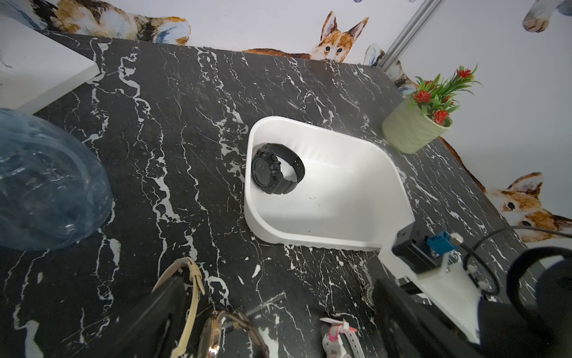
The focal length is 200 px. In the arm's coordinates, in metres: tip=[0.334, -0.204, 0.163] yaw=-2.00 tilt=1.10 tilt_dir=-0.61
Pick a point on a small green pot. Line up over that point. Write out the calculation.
Small green pot: pixel (408, 127)
Going straight down, the gripper lands at: (231, 306)
Offset right in the picture ≈ 0.315 m
Offset up in the picture ≈ 0.299 m
Picture right, in the arm's axes = (cos(yaw), sin(yaw)) = (cos(-2.00), sin(-2.00)) = (-0.416, -0.909)
Picture up, in the arm's axes = (-sin(yaw), cos(yaw)) = (0.909, -0.416)
Move = offset right × picture right + offset up × picture up = 0.315 × (-0.416, -0.909) + 0.299 × (0.909, -0.416) = (0.141, -0.411) m
Goal = tip + move = (0.334, -0.204) + (0.141, -0.411) = (0.475, -0.615) m
Distance to move = √(0.141² + (-0.411)²) = 0.435 m
Lined up to begin with (within 0.02 m)? 0.435 ≥ 0.02, so no
